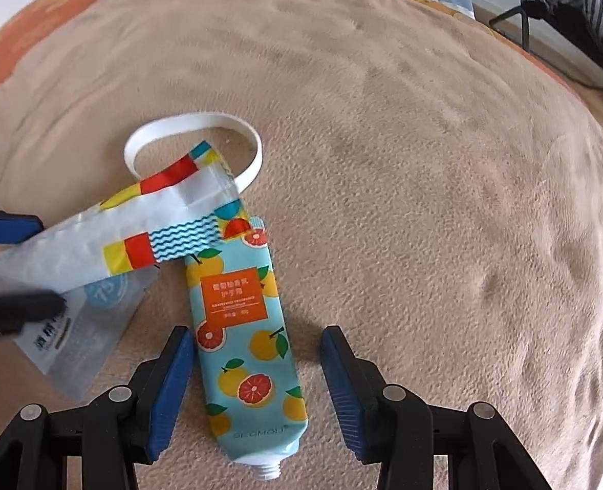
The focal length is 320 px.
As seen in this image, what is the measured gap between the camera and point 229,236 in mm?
125

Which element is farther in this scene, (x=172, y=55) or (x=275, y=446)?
(x=172, y=55)

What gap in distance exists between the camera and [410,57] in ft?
0.652

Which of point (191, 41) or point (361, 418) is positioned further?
point (191, 41)

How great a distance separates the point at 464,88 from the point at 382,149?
0.349 ft

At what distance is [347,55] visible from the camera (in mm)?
192

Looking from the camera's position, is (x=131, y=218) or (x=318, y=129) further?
(x=318, y=129)

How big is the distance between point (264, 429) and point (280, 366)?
24 millimetres

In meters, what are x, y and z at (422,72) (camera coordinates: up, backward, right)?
(0.123, -0.192, 0.092)

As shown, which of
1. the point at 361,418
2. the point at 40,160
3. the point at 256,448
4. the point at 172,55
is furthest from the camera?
the point at 172,55

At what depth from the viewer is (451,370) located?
12.2 cm

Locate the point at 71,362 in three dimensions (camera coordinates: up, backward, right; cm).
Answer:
(-5.4, -10.8, -10.3)

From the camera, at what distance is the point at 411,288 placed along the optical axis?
135mm

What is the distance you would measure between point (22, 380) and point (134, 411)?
0.107 metres

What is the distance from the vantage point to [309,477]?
3.99 inches

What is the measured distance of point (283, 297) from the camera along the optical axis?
12.9cm

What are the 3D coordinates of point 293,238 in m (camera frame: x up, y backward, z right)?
(0.003, -0.139, -0.003)

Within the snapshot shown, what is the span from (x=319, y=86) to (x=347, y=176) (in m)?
0.068

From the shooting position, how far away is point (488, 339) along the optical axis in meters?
0.129

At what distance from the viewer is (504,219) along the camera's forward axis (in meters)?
0.152

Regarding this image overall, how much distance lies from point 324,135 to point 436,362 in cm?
12.5

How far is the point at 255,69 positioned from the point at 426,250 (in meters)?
0.150

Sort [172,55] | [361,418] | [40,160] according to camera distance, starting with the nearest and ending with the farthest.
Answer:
[361,418]
[40,160]
[172,55]
